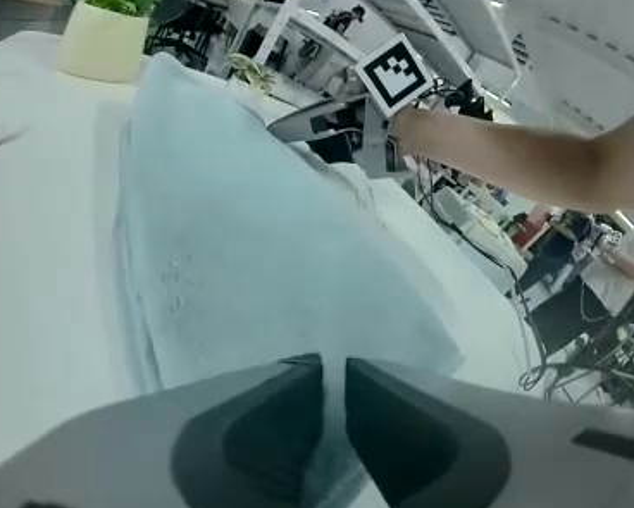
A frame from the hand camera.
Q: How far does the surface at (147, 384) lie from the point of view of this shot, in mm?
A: 86 mm.
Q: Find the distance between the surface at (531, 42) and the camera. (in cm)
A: 188 cm.
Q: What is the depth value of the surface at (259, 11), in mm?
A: 1158 mm.
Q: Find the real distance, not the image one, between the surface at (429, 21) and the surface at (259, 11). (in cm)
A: 100 cm.
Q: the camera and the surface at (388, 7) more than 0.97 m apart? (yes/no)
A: Yes.
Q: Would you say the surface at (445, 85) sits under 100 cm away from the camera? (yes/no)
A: No.
